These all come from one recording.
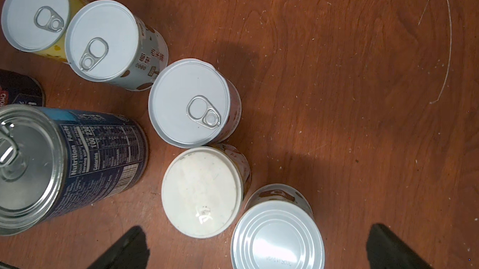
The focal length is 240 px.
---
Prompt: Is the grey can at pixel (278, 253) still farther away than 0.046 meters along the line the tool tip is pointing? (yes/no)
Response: Yes.

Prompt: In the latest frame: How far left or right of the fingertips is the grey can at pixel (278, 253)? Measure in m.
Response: 0.020 meters to the right.

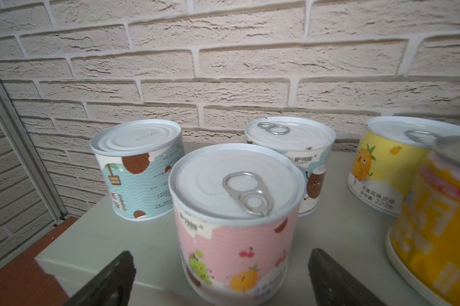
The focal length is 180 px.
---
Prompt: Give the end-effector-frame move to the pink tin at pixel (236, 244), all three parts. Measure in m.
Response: 0.007 meters to the right, then 0.022 meters up, then 0.009 meters back.

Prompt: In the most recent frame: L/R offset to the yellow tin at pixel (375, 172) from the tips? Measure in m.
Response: 0.136 meters to the right.

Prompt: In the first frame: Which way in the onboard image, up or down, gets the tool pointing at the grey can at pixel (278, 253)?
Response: Down.

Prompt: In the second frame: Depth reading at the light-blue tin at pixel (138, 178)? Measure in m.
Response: Approximately 0.140 meters.

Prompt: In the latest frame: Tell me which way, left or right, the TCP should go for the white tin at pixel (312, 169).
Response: Right.

